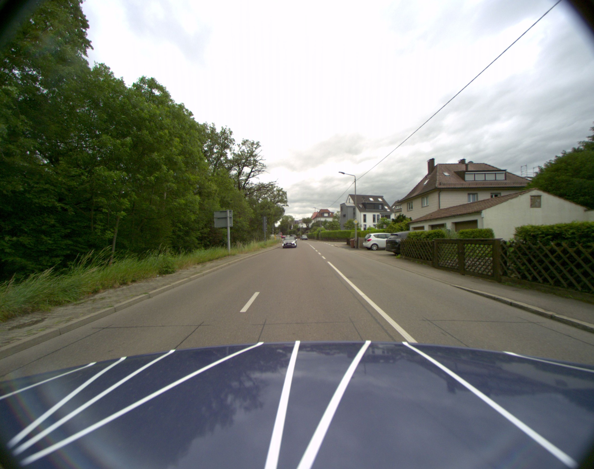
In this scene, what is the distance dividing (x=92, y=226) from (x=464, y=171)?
3475 cm

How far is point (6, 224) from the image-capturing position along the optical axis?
7.21 meters

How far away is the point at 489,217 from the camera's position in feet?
41.8

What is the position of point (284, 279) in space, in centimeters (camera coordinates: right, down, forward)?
(-52, 164, 805)

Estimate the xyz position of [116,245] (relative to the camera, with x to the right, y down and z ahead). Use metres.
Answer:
(-10.14, 0.51, 11.63)

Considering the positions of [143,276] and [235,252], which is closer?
[143,276]

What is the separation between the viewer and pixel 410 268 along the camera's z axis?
9684 mm

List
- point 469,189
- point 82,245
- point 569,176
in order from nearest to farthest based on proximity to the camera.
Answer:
1. point 82,245
2. point 569,176
3. point 469,189

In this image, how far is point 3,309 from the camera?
385 centimetres

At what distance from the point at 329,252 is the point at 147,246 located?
13354 millimetres

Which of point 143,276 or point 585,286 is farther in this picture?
point 143,276

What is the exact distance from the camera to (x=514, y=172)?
26.0m

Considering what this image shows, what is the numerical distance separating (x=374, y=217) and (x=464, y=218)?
4653cm

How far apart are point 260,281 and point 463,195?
88.5 feet

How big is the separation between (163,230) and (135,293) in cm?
1085

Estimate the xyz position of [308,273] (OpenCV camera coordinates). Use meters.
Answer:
(0.43, 1.57, 8.94)

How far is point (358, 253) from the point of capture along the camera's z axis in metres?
16.5

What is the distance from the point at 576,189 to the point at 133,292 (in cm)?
2415

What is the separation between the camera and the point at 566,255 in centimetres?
475

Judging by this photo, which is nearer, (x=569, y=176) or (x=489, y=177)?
(x=569, y=176)

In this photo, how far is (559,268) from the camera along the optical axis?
484cm

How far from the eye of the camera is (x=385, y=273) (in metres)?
8.78

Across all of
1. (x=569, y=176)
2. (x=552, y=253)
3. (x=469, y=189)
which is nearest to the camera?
(x=552, y=253)
